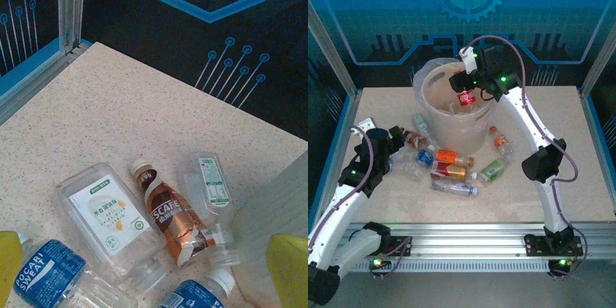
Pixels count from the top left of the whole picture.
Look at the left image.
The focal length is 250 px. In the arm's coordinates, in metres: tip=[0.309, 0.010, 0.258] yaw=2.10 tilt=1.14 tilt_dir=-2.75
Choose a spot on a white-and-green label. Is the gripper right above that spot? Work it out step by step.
White-and-green label: at (105, 215)
Where the gripper would land: (90, 302)
Gap right in the image ~ 0.007 m
Gap up in the image ~ 0.092 m
Image right, in the arm's axes = (cos(yaw), sin(yaw)) = (cos(2.10), sin(2.10)) = (-0.505, 0.863)
Image up, in the arm's axes = (-sin(yaw), cos(yaw)) = (-0.863, -0.505)
Move = gap right * image right + gap up * image up = 0.007 * (-0.505, 0.863) + 0.092 * (-0.863, -0.505) = (-0.083, -0.040) m
Goal = tip + move = (0.309, 0.010) + (-0.083, -0.040) = (0.226, -0.030) m
Distance to move = sqrt((-0.083)**2 + (-0.040)**2) = 0.092 m
Lined up (within 0.02 m)? 0.092 >= 0.02, so no
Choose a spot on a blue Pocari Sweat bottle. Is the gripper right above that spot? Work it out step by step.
Blue Pocari Sweat bottle: at (43, 273)
Where the gripper would land: (90, 302)
Gap right in the image ~ -0.048 m
Gap up in the image ~ 0.021 m
Image right, in the arm's axes = (cos(yaw), sin(yaw)) = (cos(2.10), sin(2.10)) = (-0.505, 0.863)
Image up, in the arm's axes = (-sin(yaw), cos(yaw)) = (-0.863, -0.505)
Move = gap right * image right + gap up * image up = -0.048 * (-0.505, 0.863) + 0.021 * (-0.863, -0.505) = (0.006, -0.052) m
Goal = tip + move = (0.309, 0.010) + (0.006, -0.052) = (0.315, -0.042) m
Distance to move = sqrt(0.006**2 + (-0.052)**2) = 0.052 m
Lined up (within 0.02 m)? 0.052 >= 0.02, so no
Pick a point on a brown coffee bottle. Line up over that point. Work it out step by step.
Brown coffee bottle: at (173, 222)
Where the gripper would land: (90, 302)
Gap right in the image ~ 0.092 m
Gap up in the image ~ 0.091 m
Image right, in the arm's axes = (cos(yaw), sin(yaw)) = (cos(2.10), sin(2.10)) = (-0.505, 0.863)
Image up, in the arm's axes = (-sin(yaw), cos(yaw)) = (-0.863, -0.505)
Move = gap right * image right + gap up * image up = 0.092 * (-0.505, 0.863) + 0.091 * (-0.863, -0.505) = (-0.125, 0.033) m
Goal = tip + move = (0.309, 0.010) + (-0.125, 0.033) = (0.184, 0.043) m
Distance to move = sqrt((-0.125)**2 + 0.033**2) = 0.129 m
Lined up before moving (within 0.02 m)? 0.129 >= 0.02, so no
